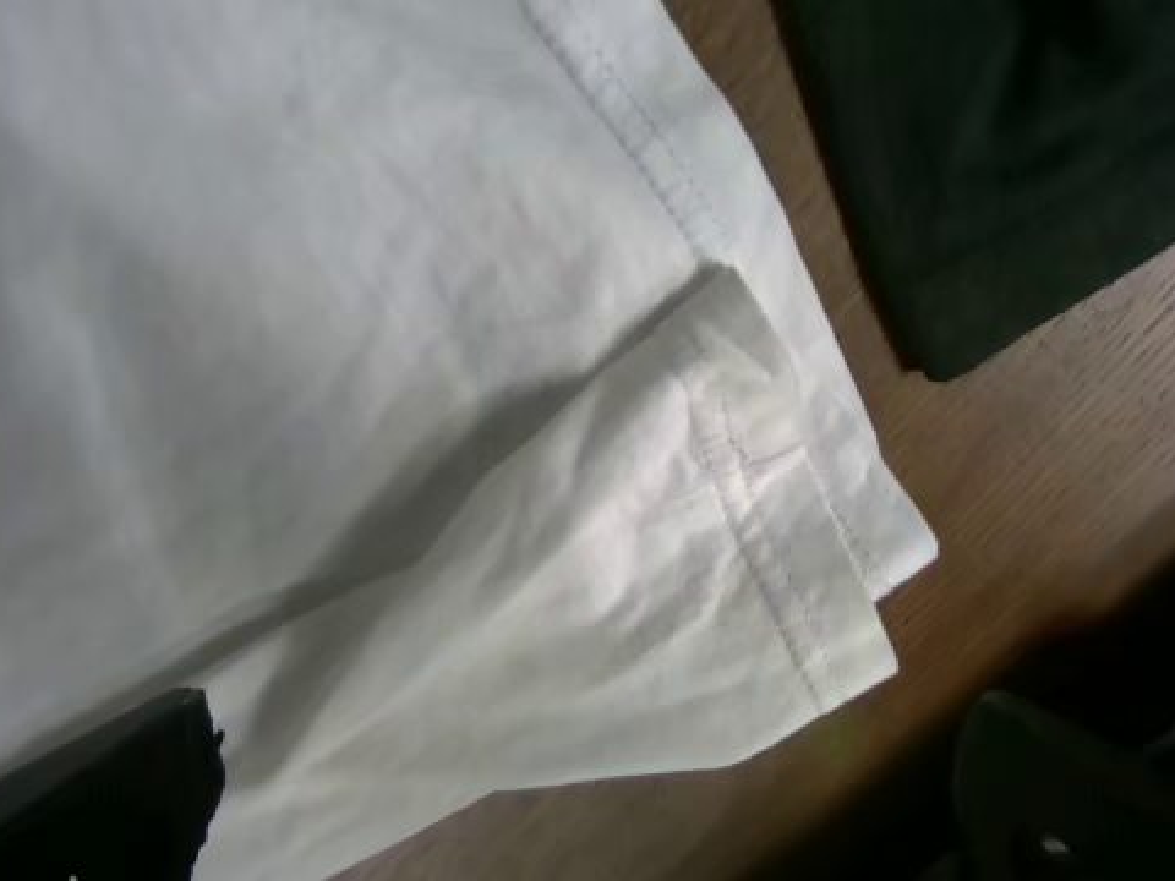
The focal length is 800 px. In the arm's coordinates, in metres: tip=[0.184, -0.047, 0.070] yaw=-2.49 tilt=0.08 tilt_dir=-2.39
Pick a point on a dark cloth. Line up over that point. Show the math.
Dark cloth: at (1048, 130)
Going straight down, the gripper lands at: (560, 455)
Gap right in the image ≈ 0.091 m
Gap up in the image ≈ 0.064 m
Image right, in the arm's axes = (cos(yaw), sin(yaw)) = (cos(-2.49), sin(-2.49)) = (-0.795, -0.606)
Image up, in the arm's axes = (-sin(yaw), cos(yaw)) = (0.606, -0.795)
Move = gap right × image right + gap up × image up = 0.091 × (-0.795, -0.606) + 0.064 × (0.606, -0.795) = (-0.034, -0.106) m
New position = tip + move = (0.184, -0.047) + (-0.034, -0.106) = (0.150, -0.153) m
Length of the move = √((-0.034)² + (-0.106)²) = 0.111 m
Lined up already (within 0.02 m)? 0.111 ≥ 0.02, so no
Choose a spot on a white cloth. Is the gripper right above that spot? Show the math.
White cloth: at (319, 424)
Going straight down, the gripper lands at: (560, 455)
Gap right in the image ≈ -0.049 m
Gap up in the image ≈ 0.006 m
Image right, in the arm's axes = (cos(yaw), sin(yaw)) = (cos(-2.49), sin(-2.49)) = (-0.795, -0.606)
Image up, in the arm's axes = (-sin(yaw), cos(yaw)) = (0.606, -0.795)
Move = gap right × image right + gap up × image up = -0.049 × (-0.795, -0.606) + 0.006 × (0.606, -0.795) = (0.043, 0.025) m
New position = tip + move = (0.184, -0.047) + (0.043, 0.025) = (0.227, -0.022) m
Length of the move = √(0.043² + 0.025²) = 0.050 m
Lined up (within 0.02 m)? 0.050 ≥ 0.02, so no
